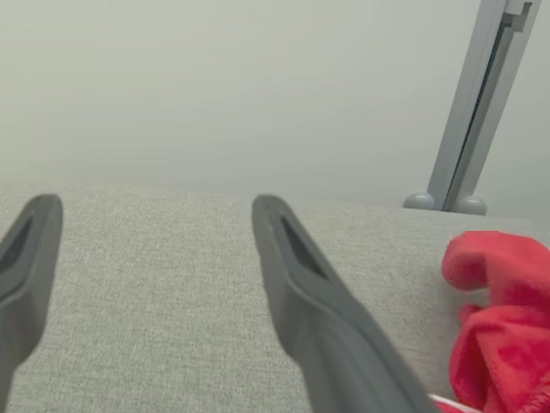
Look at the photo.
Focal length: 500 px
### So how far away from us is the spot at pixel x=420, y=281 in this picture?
34.5 cm

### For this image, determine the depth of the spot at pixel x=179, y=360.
25.7 cm

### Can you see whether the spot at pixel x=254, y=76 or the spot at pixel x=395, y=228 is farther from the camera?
The spot at pixel x=254, y=76

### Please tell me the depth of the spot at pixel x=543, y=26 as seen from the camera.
64.7 cm

